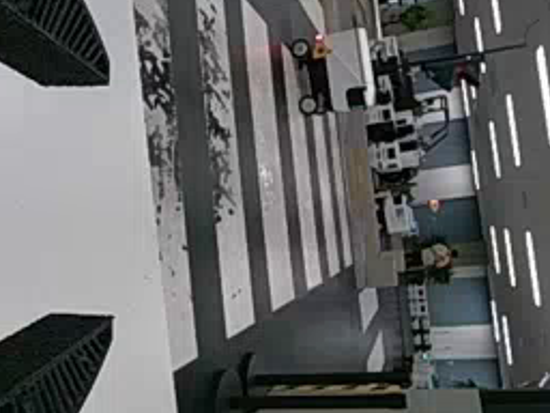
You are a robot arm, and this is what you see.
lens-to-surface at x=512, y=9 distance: 7.04 m.
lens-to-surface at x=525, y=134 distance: 7.25 m.
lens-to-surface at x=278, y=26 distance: 4.15 m.
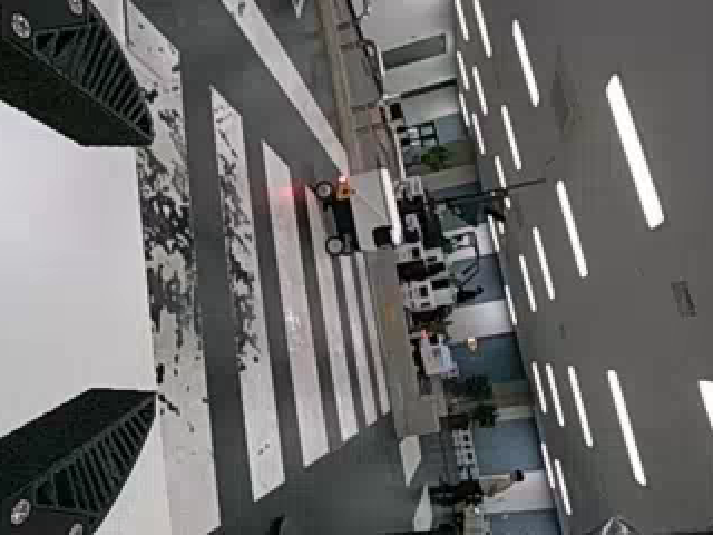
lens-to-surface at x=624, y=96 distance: 3.92 m.
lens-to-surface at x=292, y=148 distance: 4.25 m.
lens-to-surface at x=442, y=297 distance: 10.09 m.
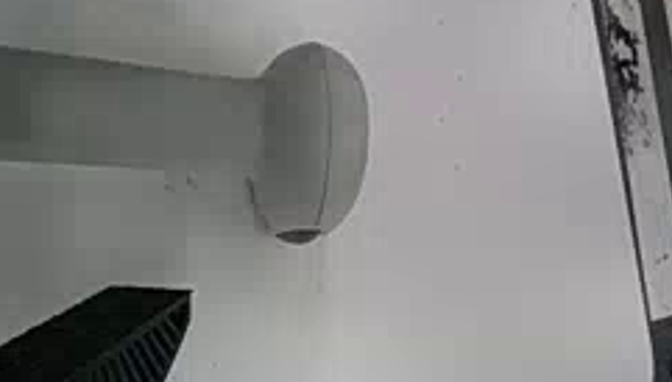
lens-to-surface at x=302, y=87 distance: 0.20 m.
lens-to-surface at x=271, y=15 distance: 0.28 m.
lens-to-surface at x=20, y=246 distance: 0.20 m.
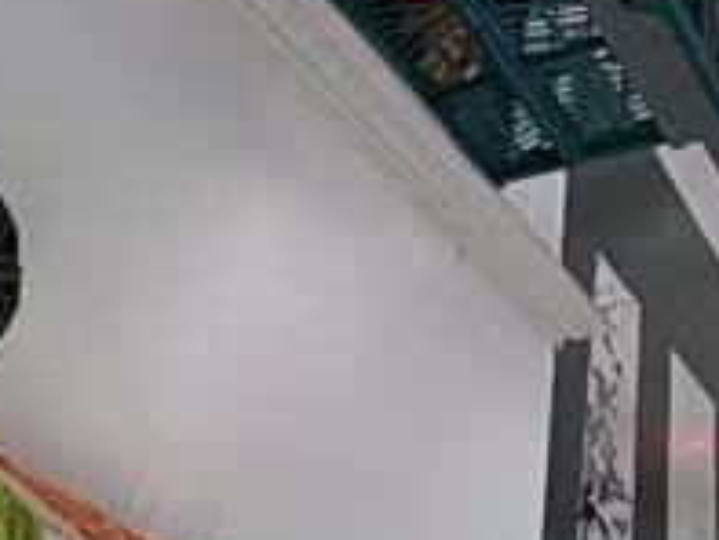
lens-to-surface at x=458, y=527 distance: 0.47 m.
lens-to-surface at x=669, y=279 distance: 3.47 m.
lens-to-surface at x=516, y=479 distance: 0.53 m.
